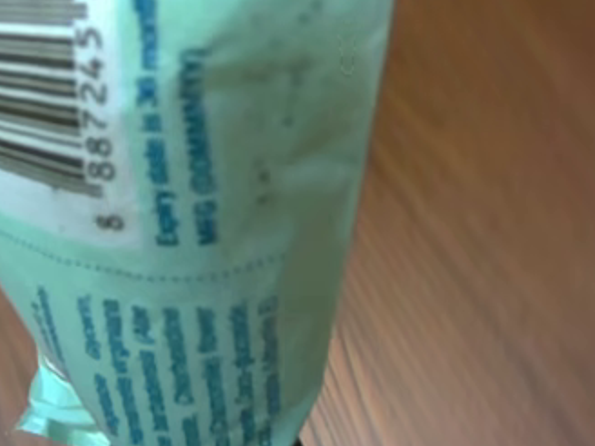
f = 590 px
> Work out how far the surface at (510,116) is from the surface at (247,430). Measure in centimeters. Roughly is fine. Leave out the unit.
39
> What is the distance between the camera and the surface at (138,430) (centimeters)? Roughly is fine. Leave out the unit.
6
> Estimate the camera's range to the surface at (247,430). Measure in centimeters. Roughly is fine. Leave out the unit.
7
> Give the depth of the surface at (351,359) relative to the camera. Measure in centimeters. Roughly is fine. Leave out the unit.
34
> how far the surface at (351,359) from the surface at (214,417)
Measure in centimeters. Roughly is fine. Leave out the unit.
29
